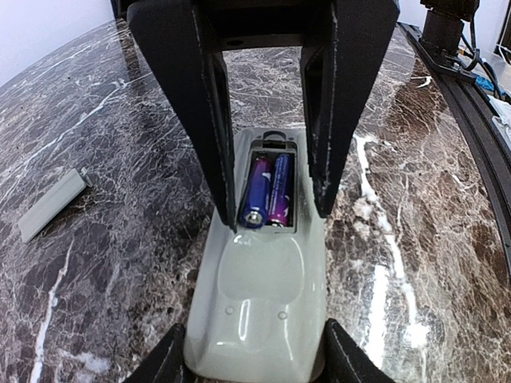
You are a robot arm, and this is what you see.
(1) Say left or right: where is the gripper relative to the purple battery at (281, 201) in the picture?
Solution: Left.
(2) camera frame: the location of the blue-purple battery at (254, 215) relative to the purple battery at (281, 201), as left/right, up/down, forward/back distances? A rough figure will do.
Solution: Left by 1 cm, down by 1 cm and back by 1 cm.
